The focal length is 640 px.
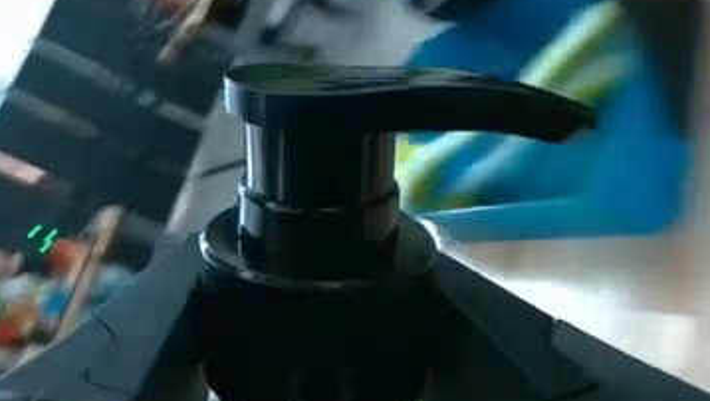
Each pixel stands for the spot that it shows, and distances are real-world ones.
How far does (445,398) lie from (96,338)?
0.149 feet

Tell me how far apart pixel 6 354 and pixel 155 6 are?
201.0 centimetres

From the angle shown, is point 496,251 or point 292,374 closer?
point 292,374

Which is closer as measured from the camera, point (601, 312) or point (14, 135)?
point (601, 312)

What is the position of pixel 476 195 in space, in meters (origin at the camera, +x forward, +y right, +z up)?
(0.556, 0.098, 0.005)

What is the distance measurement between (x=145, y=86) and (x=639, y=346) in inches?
134.69

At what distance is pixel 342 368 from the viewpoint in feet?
0.26

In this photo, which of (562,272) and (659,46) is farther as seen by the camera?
(562,272)

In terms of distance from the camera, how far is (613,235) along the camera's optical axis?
0.43m

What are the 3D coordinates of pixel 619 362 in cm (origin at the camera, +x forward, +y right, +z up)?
(7.2, 2.7, -1.6)

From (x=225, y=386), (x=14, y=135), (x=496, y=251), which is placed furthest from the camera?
(x=14, y=135)

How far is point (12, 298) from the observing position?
302.3cm

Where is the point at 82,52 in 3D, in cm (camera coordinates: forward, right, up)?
(329.1, -148.8, 80.5)

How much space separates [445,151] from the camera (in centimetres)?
52.2

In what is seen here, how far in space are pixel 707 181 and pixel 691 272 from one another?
5.4cm

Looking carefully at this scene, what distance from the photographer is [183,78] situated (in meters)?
3.55

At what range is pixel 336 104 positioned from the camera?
0.239 feet

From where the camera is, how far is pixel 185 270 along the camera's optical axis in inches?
3.43

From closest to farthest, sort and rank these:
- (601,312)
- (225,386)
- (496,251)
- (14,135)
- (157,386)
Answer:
(157,386)
(225,386)
(601,312)
(496,251)
(14,135)

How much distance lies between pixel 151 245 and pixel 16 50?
4.084 ft

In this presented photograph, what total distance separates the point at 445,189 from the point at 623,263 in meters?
0.15

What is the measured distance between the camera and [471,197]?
55.7 centimetres

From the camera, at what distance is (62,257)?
122.04 inches
